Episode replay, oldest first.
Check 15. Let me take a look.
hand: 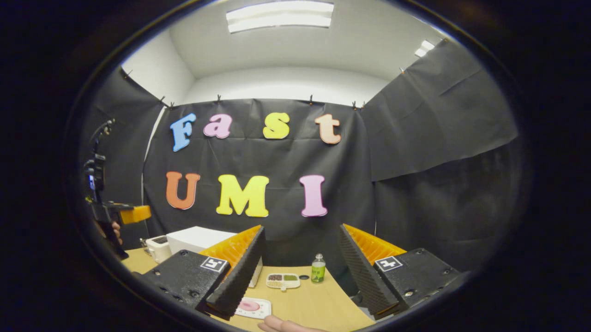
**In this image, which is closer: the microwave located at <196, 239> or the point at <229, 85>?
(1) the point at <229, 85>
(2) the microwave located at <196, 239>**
2

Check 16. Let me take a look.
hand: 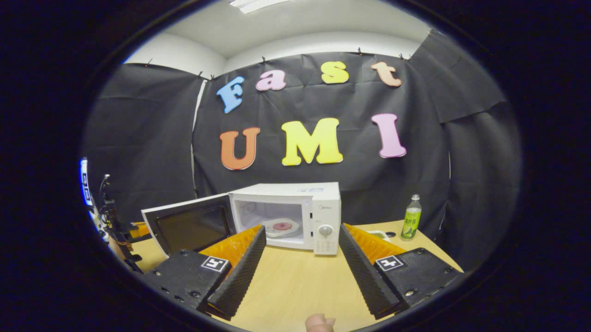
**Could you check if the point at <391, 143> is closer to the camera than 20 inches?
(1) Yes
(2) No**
2

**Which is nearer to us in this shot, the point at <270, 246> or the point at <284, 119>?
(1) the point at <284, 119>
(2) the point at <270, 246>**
2

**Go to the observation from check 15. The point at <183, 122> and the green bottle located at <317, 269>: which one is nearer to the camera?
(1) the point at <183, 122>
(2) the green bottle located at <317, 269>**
2

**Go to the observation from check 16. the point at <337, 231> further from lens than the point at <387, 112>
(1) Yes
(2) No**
2

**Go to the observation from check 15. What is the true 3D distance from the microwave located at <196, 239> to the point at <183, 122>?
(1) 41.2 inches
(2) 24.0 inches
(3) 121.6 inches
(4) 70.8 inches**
1

